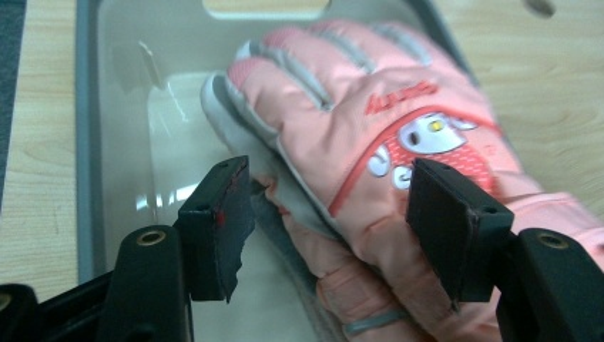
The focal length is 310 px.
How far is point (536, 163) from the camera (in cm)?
28.6
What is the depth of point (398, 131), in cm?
11.9
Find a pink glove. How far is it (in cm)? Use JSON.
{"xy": [342, 99], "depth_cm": 12.7}
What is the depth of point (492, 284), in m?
0.073
